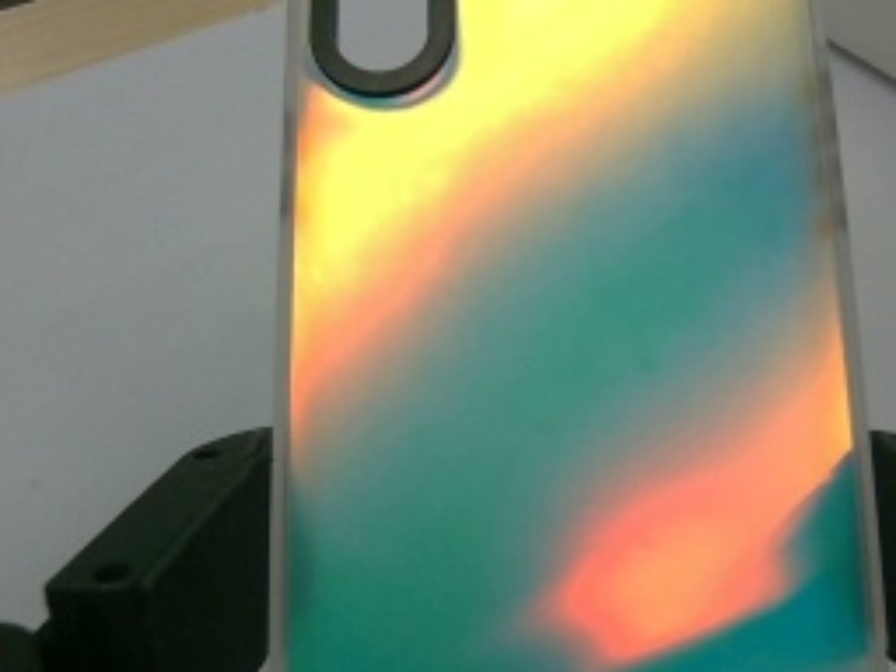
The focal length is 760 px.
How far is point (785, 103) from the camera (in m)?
0.085
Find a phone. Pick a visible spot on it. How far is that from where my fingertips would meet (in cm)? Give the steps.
Where the fingertips would meet: pixel (572, 470), depth ≈ 11.4 cm
Phone: pixel (582, 638), depth ≈ 7.4 cm
Forward = object depth - fingertip depth = 7.4 - 11.4 = -4.0 cm
Right of the fingertips ≈ -0.2 cm
Down from the fingertips ≈ 1.4 cm
Straight-line distance = sqrt(forward^2 + right^2 + down^2) = sqrt((-4.0)^2 + (-0.2)^2 + 1.4^2) = 4.2 cm
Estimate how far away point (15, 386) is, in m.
0.204
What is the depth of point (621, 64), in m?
0.085
